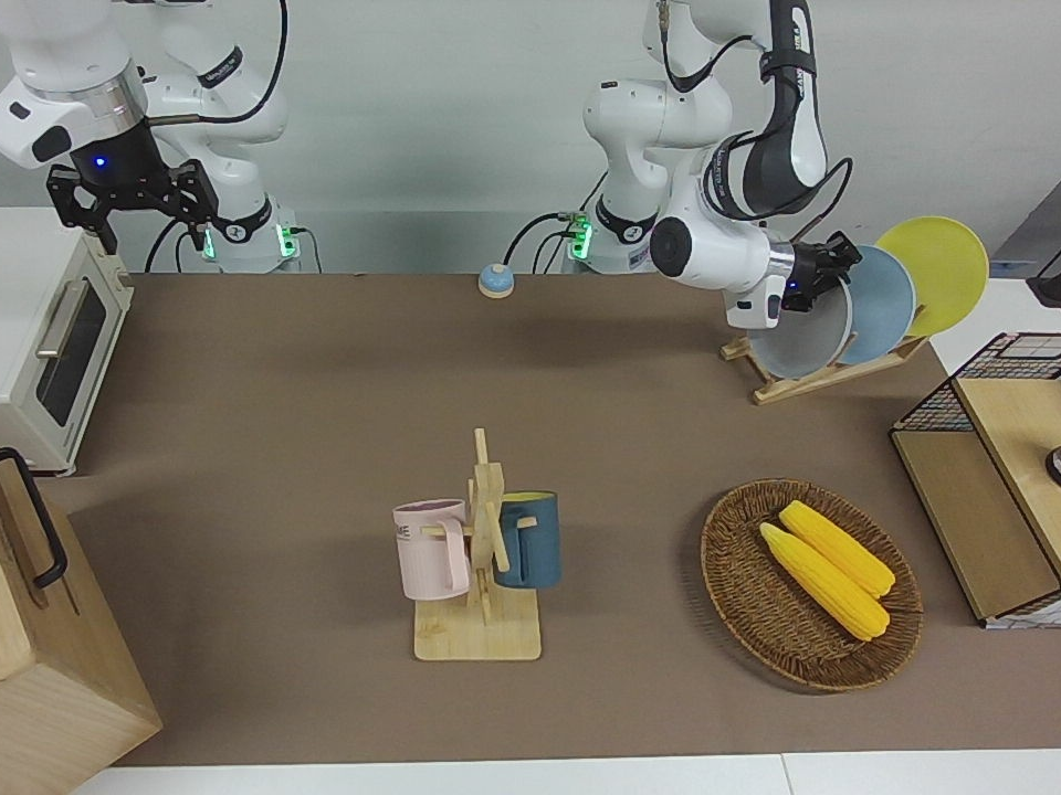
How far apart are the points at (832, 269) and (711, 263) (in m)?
0.249
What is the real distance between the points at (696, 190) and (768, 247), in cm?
12.0
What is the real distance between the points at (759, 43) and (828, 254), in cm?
29.8
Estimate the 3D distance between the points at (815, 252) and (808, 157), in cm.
20.1
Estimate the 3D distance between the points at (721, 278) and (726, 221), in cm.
7.4
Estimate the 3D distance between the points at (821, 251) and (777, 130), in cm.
23.9
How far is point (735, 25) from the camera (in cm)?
80.0
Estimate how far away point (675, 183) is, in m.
0.868
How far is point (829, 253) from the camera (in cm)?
91.4
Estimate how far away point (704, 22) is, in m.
0.836
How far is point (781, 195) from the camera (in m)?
0.753
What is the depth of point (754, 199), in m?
0.775
